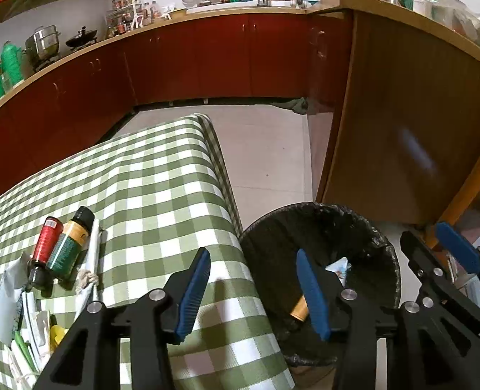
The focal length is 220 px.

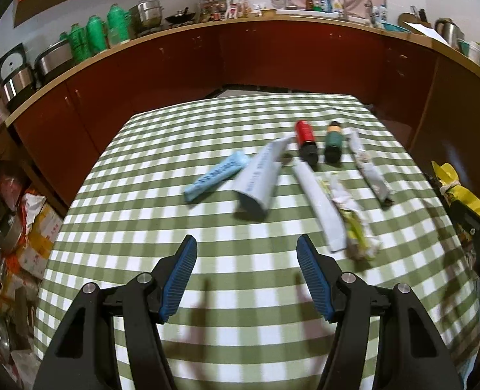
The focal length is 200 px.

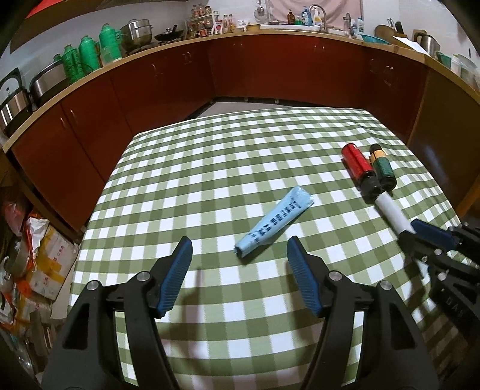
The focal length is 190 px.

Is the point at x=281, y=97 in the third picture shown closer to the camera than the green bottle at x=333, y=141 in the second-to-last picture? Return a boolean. false
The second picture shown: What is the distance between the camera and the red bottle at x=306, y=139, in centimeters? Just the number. 21.2
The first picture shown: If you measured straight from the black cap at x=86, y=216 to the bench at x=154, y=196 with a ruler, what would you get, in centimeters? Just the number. 6.9
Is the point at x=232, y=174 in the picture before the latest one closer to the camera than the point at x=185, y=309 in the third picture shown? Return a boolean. false
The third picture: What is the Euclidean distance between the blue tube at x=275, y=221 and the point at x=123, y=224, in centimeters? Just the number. 15.9
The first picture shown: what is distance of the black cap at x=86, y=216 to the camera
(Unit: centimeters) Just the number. 16.2
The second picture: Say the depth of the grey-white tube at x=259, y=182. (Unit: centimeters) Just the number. 16.9
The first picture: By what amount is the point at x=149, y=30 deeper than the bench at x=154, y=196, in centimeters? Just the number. 103.7
